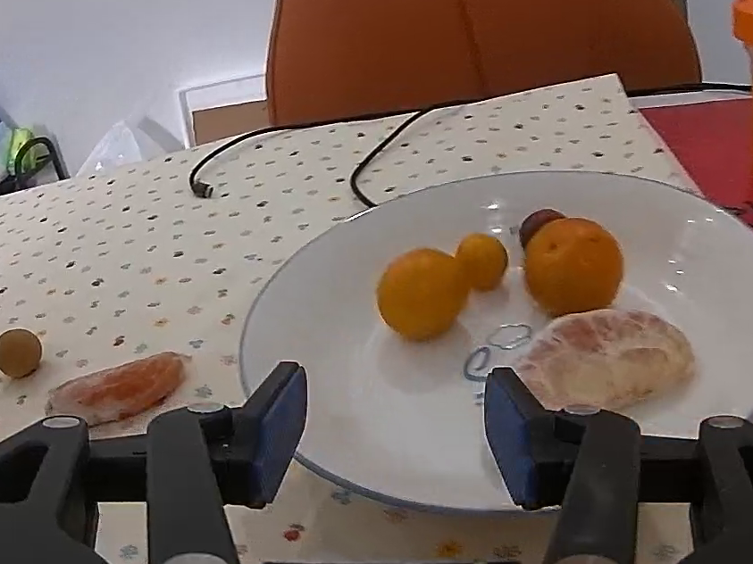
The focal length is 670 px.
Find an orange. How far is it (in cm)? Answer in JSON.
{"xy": [574, 264], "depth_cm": 25.7}
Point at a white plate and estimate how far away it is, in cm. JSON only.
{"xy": [396, 410], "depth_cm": 24.6}
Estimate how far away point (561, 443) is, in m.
0.095
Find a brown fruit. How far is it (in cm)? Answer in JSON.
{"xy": [18, 349], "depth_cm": 30.8}
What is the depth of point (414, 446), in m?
0.228
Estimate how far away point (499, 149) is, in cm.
46.2
